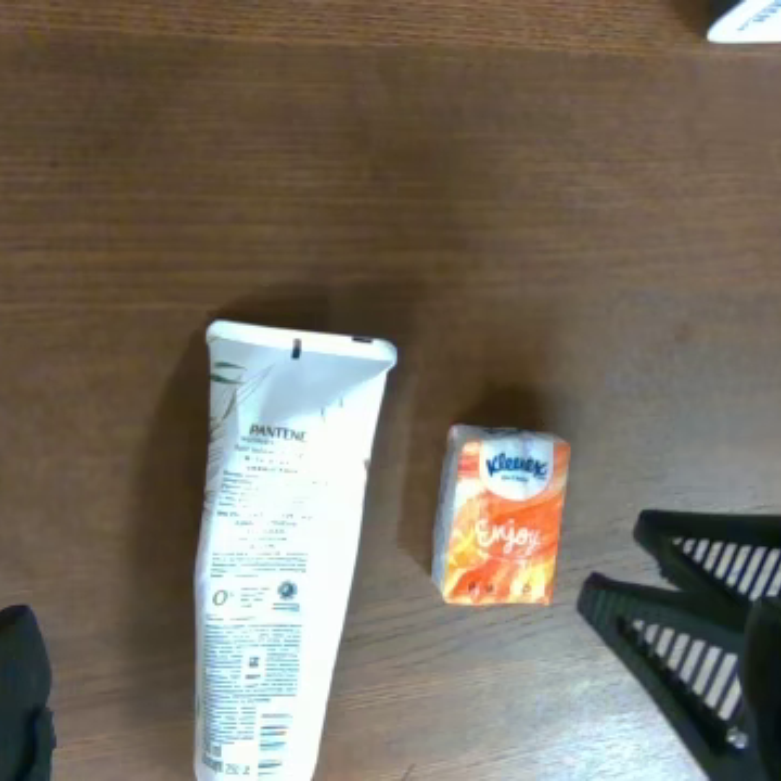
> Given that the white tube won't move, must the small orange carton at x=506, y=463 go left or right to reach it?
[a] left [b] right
a
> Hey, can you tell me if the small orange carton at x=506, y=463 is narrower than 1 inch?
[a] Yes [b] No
b
